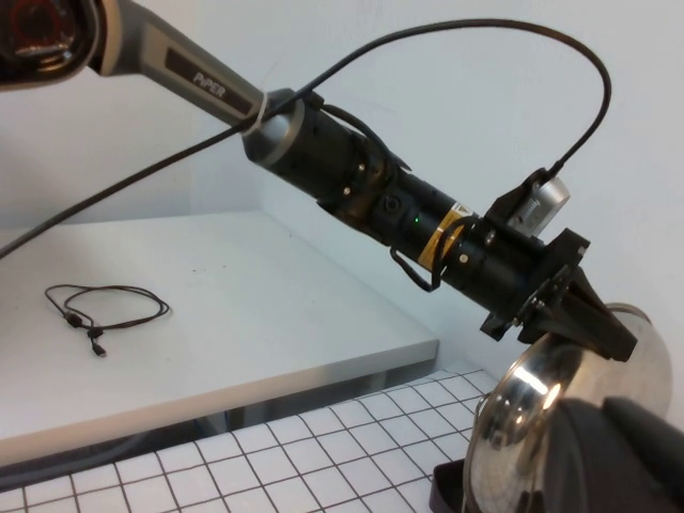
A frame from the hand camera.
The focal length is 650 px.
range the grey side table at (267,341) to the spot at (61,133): 59.6 cm
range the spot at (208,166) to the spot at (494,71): 77.5 cm
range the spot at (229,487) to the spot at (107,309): 37.6 cm
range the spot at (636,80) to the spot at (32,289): 79.4 cm
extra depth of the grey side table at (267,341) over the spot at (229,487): 24.8 cm
